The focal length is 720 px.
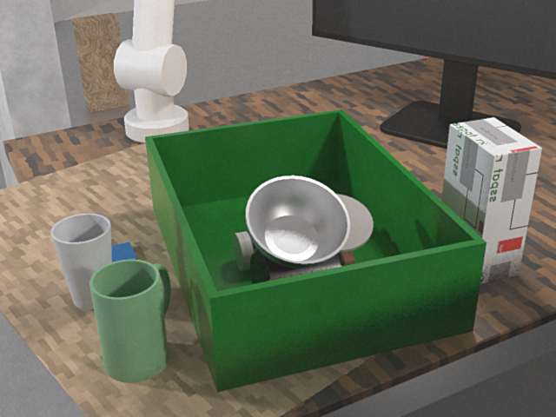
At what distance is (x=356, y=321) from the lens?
0.752 metres

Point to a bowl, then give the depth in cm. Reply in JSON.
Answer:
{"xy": [297, 221], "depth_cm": 83.2}

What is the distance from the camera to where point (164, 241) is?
0.988 meters

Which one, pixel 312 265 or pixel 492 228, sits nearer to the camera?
pixel 312 265

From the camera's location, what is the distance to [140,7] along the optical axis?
3.975 ft

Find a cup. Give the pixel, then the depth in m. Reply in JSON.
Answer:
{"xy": [83, 253], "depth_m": 0.813}

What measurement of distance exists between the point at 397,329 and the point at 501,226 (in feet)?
0.645

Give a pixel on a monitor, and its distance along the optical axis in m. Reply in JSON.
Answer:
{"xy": [453, 40], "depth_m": 1.236}

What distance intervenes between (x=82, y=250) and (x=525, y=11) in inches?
31.16

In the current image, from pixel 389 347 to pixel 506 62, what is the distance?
0.629 metres

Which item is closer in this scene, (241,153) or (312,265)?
(312,265)

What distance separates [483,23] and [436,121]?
203mm

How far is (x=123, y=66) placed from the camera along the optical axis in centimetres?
123.4

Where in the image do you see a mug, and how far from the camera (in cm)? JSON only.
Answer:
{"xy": [132, 318], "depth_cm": 71.2}

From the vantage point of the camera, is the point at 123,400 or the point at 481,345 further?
the point at 481,345

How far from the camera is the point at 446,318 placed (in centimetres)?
79.2

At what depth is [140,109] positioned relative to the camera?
1.276 metres

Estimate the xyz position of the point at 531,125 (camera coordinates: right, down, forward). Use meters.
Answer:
(0.469, -0.154, 1.326)

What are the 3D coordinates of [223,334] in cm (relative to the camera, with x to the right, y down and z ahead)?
(-5.3, 12.4, 70.4)

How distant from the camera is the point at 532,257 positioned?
0.946 metres

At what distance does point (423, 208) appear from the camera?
864 millimetres
